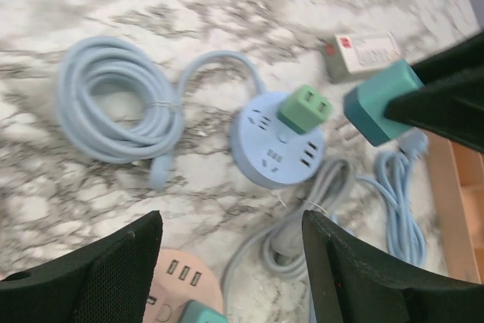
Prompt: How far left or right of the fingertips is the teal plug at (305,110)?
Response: right: 6.7cm

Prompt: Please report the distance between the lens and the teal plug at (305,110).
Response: 31.9cm

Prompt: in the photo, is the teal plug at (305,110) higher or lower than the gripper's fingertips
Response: higher

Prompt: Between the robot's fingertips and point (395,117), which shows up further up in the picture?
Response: point (395,117)

